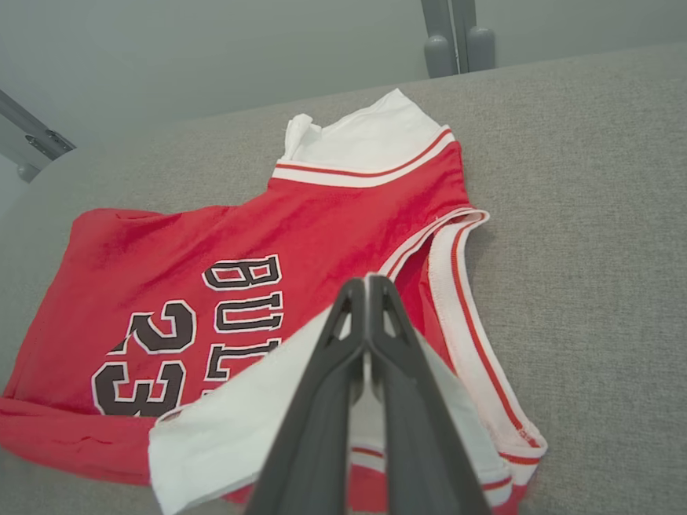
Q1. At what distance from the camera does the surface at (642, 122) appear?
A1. 26.0 cm from the camera.

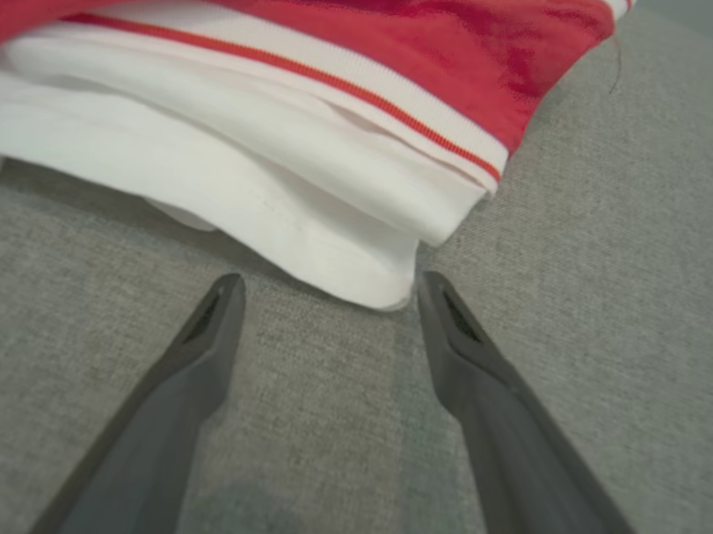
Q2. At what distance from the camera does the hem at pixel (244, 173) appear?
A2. 10.2 cm from the camera.

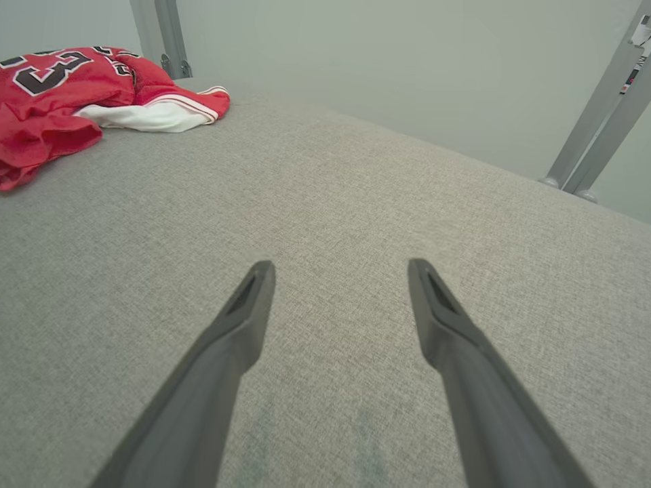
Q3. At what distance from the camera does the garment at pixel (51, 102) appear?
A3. 33.3 cm from the camera.

